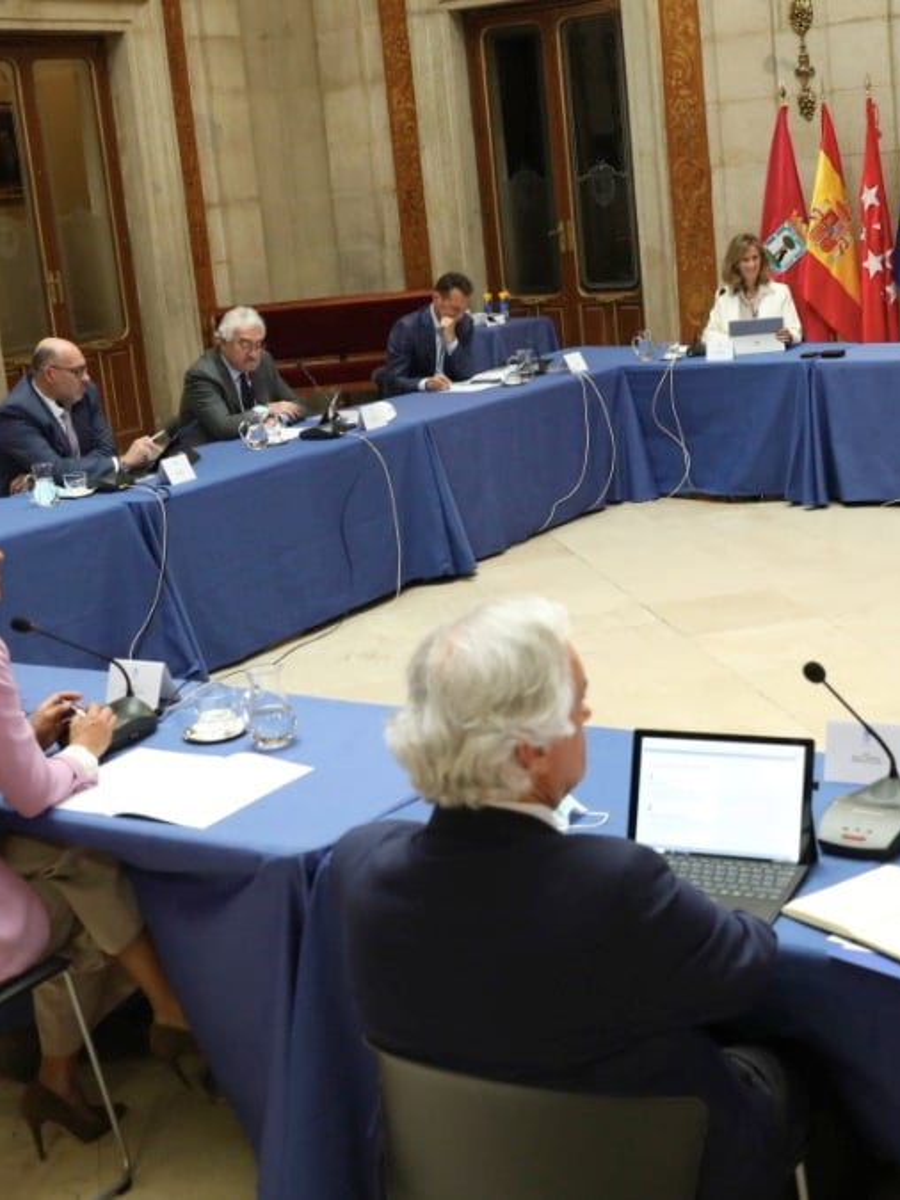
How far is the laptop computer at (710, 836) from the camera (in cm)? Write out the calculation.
Opposite edges: (762, 736), (762, 920)
Real size: about 25.9 cm
Apparent size = 920 - 736 = 184 px
Focal length: about 1800 px
Depth = focal length * real size / apparent size = 1800 * 25.9 / 184 = 253.4 cm
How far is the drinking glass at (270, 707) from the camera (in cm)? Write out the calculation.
Opposite edges: (263, 665), (275, 751)
Real size: about 15.4 cm
Apparent size = sqrt((275 - 263)^2 + (751 - 665)^2) = 87 px
Depth = focal length * real size / apparent size = 1800 * 15.4 / 87 = 318.6 cm
